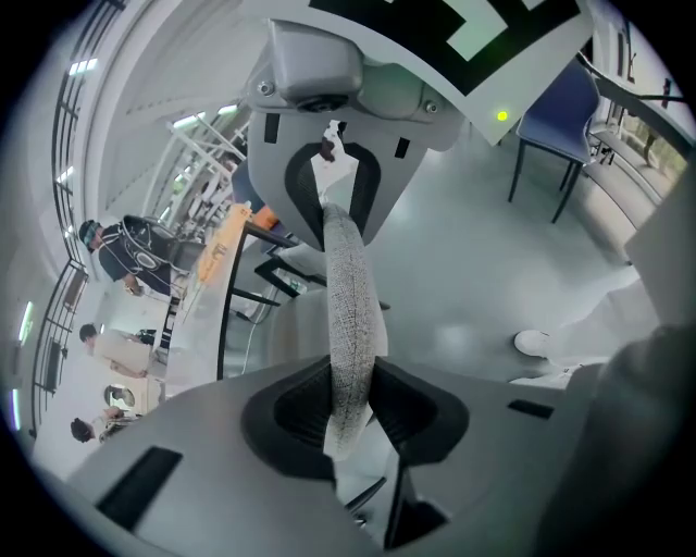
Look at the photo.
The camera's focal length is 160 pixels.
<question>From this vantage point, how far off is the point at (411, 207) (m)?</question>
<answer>Approx. 1.065 m</answer>
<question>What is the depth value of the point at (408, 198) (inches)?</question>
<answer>Approx. 43.8 in</answer>
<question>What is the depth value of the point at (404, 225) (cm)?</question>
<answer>Approx. 103.9 cm</answer>
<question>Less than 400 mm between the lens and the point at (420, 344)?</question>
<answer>No</answer>
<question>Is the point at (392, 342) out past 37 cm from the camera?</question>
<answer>Yes</answer>
